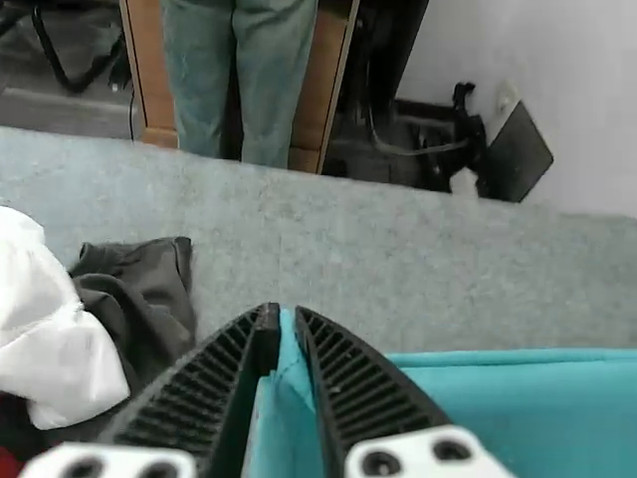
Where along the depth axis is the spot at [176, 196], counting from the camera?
Its depth is about 17.3in.
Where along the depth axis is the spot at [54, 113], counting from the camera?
Its depth is about 61.4in.
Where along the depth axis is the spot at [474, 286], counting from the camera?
Its depth is about 16.9in.
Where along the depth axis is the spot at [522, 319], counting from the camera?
Its depth is about 16.3in.
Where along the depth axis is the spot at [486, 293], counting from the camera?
Its depth is about 16.8in.
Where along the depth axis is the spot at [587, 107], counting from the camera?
Its depth is about 39.8in.
